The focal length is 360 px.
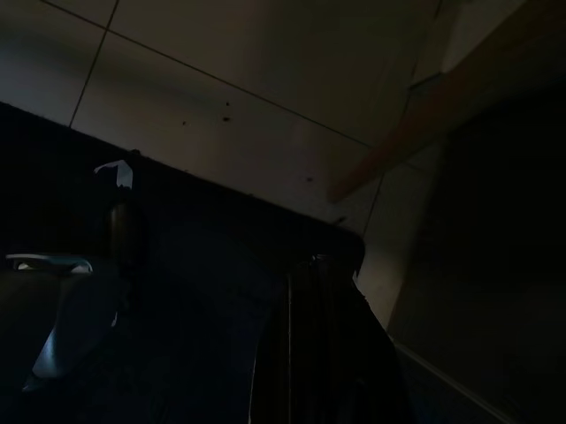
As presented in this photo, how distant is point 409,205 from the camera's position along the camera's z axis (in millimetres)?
681

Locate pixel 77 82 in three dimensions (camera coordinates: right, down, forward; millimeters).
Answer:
(-330, -200, 574)

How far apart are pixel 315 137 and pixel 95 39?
39.4cm

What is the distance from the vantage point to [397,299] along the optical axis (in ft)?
2.215

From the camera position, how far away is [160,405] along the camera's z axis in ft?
1.939

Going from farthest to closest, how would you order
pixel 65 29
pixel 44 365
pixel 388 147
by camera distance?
1. pixel 65 29
2. pixel 388 147
3. pixel 44 365

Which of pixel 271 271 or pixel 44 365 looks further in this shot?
pixel 271 271

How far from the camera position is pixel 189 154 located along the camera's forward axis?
607mm

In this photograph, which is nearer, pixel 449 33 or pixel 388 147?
pixel 388 147

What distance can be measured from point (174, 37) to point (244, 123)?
180mm

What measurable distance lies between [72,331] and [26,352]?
0.191 ft

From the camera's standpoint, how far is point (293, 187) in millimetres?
640

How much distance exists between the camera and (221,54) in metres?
0.611

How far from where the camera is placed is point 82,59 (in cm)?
57.4

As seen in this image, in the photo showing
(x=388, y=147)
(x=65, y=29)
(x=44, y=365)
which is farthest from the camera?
(x=65, y=29)

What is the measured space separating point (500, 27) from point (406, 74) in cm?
48.5

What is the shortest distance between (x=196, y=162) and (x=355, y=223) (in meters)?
0.302

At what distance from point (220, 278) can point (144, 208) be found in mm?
173

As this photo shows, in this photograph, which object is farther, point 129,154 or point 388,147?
point 129,154

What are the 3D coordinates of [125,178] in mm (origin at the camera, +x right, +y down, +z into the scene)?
(-260, -47, 589)

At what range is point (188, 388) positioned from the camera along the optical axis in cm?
60.0

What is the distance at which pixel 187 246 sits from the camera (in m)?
0.604

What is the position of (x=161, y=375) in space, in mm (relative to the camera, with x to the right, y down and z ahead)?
(-201, 278, 591)
